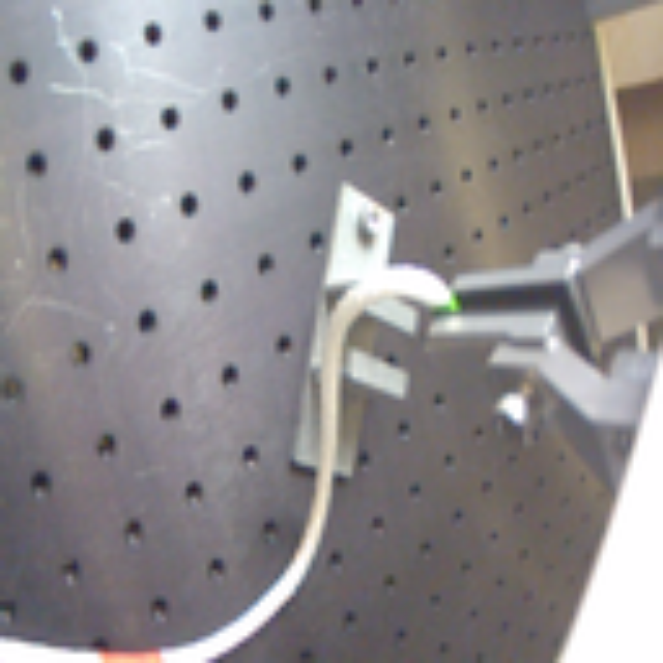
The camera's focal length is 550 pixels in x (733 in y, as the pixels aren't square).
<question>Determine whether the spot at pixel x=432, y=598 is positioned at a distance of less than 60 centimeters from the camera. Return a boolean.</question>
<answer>true</answer>
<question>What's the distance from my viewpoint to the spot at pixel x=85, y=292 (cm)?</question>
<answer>16.3 centimeters</answer>
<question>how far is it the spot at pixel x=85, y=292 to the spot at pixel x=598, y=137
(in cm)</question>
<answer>35.3 centimeters</answer>
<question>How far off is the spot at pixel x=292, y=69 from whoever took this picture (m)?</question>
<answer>0.208 meters</answer>
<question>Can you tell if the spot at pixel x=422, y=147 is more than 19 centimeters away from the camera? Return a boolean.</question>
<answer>true</answer>
